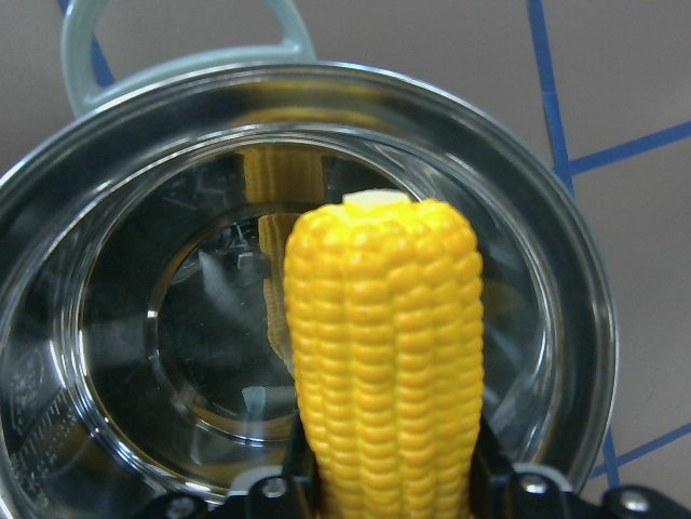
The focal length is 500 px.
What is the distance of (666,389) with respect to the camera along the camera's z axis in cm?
38.8

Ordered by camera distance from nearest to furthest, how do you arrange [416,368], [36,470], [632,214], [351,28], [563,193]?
1. [416,368]
2. [563,193]
3. [36,470]
4. [351,28]
5. [632,214]

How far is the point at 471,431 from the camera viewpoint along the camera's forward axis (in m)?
0.13

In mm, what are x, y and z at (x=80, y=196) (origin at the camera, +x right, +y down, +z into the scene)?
(-82, -19, 151)

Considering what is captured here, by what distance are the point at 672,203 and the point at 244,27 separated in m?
0.30

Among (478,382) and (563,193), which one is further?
(563,193)

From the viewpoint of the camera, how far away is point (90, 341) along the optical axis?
0.23 meters

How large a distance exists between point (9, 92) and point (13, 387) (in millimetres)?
146

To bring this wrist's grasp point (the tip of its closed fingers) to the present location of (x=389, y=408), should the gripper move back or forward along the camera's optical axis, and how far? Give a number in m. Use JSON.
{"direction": "back", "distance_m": 0.038}

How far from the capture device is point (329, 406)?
125 mm

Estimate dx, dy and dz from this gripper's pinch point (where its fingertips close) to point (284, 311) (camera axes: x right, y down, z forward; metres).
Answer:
(-0.048, -0.029, 0.111)

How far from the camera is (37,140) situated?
25.0cm

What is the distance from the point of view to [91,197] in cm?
15.5

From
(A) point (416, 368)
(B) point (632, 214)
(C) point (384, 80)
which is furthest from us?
(B) point (632, 214)

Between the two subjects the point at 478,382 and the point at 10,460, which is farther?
the point at 10,460

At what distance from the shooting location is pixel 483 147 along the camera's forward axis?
0.549ft

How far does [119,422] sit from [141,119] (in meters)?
0.17

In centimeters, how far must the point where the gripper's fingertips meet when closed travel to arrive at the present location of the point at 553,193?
10.1

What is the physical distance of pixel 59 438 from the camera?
207mm

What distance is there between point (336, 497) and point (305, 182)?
0.423ft

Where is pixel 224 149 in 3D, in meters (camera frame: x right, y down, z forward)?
(-0.043, -0.037, 0.172)

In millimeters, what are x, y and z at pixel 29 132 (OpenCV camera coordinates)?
(-160, -63, 248)

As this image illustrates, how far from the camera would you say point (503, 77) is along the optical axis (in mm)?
297

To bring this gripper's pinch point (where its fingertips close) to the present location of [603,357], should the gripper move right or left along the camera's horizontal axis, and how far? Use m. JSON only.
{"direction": "right", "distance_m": 0.087}

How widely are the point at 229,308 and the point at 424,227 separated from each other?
182 mm

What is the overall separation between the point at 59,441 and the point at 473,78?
278 mm
